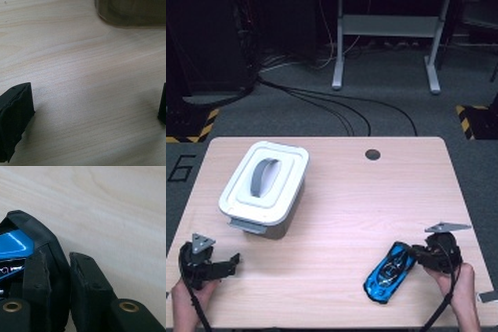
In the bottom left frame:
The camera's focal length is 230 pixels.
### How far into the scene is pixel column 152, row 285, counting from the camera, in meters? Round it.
It's about 0.14 m away.

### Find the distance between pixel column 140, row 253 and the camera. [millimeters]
Estimated at 150 mm.

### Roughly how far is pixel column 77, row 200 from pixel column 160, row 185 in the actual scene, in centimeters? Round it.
approx 6 cm

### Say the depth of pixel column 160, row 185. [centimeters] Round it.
Looks like 17 cm.

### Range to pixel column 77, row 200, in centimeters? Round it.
Pixel column 77, row 200 sits about 17 cm away.

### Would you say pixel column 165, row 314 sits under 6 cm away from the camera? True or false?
False

